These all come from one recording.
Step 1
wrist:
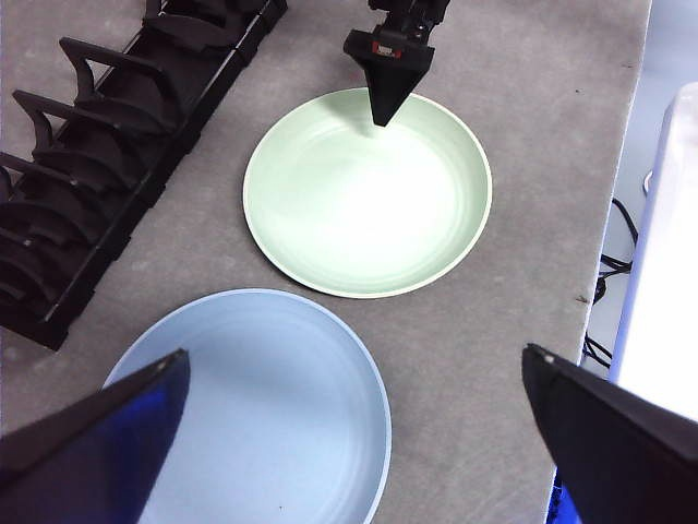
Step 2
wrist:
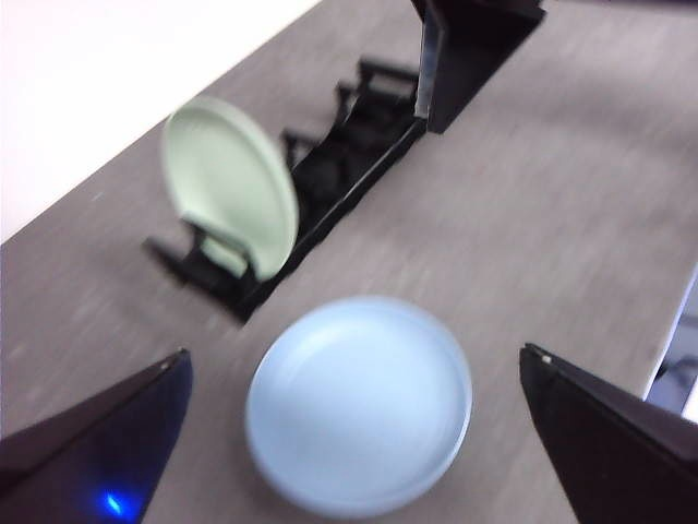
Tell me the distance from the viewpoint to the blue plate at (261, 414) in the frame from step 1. 34.4 cm
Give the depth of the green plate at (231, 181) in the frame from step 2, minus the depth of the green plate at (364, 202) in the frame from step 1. 12.2 cm
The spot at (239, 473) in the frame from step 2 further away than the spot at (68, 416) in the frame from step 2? Yes
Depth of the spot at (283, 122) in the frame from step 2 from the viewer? 76.1 cm
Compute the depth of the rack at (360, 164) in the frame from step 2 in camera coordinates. 64.8 cm
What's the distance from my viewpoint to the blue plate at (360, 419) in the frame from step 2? 44.4 cm
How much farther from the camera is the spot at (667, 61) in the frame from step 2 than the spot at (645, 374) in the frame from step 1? 33.7 cm
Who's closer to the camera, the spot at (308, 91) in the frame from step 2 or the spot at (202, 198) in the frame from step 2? The spot at (202, 198) in the frame from step 2
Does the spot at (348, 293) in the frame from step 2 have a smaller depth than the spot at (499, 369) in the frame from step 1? No
